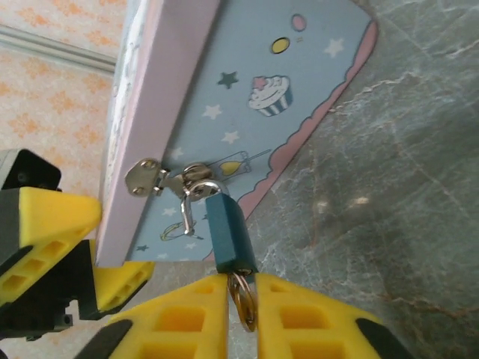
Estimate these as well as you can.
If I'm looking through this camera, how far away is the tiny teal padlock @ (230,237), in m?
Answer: 0.096 metres.
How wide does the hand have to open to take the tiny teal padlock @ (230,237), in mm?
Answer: 12 millimetres.
